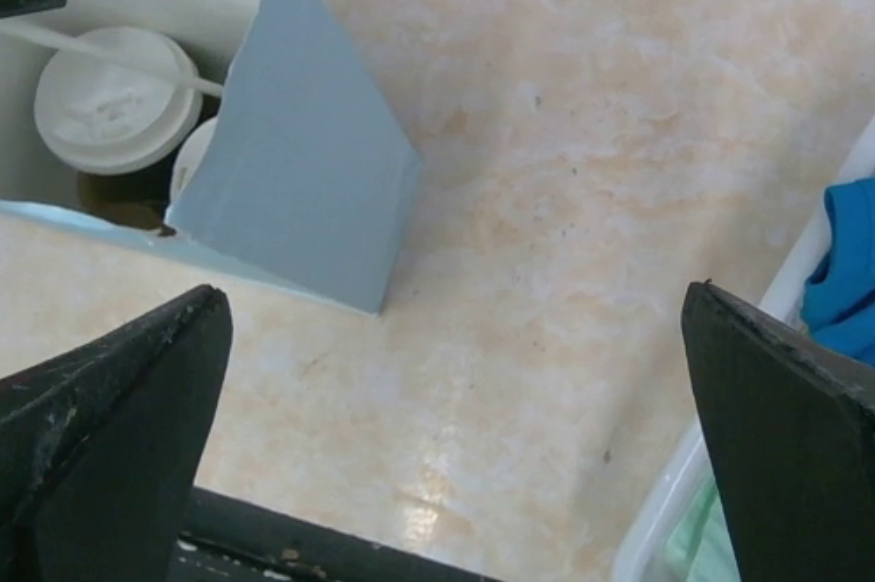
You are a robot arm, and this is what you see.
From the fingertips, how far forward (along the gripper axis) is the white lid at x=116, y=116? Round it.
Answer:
22 centimeters
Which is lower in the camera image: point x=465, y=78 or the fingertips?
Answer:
The fingertips
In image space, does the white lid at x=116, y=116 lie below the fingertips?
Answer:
No
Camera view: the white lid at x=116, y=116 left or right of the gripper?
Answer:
Left
